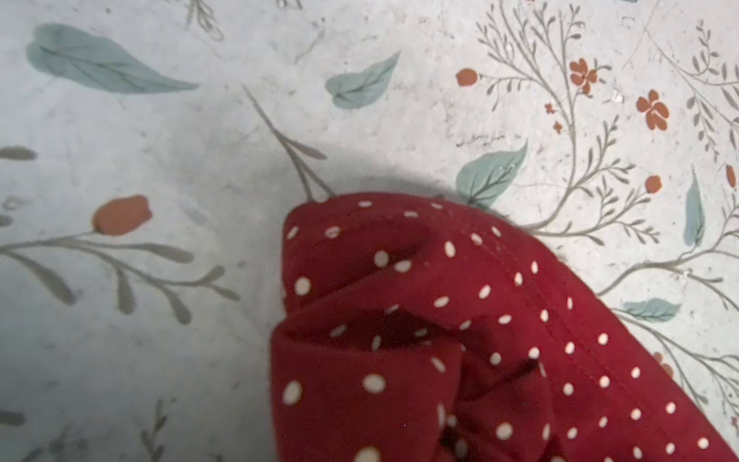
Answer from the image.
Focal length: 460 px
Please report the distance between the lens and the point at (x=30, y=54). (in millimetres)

111 millimetres.

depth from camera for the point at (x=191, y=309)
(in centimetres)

10.9 centimetres.

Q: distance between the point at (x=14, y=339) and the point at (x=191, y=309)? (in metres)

0.031 metres.

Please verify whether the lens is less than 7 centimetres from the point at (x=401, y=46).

No.

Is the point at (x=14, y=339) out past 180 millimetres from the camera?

No.

